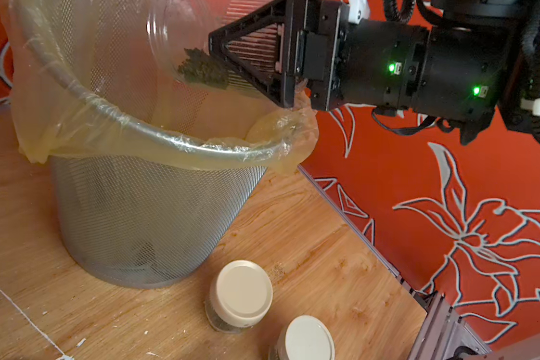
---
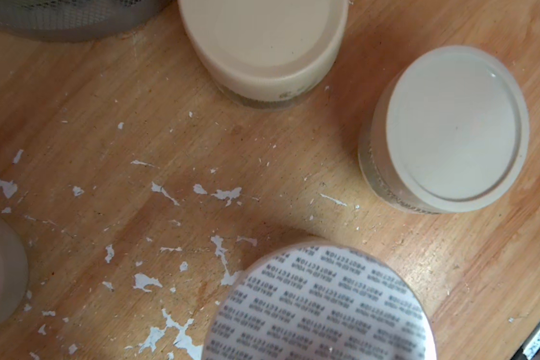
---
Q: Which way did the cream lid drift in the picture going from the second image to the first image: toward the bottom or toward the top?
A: Toward the bottom
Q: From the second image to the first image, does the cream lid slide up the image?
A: No
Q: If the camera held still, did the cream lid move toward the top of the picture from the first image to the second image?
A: Yes
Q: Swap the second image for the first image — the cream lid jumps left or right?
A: Left
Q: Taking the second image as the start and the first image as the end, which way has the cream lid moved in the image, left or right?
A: Left
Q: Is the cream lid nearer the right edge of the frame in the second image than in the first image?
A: Yes
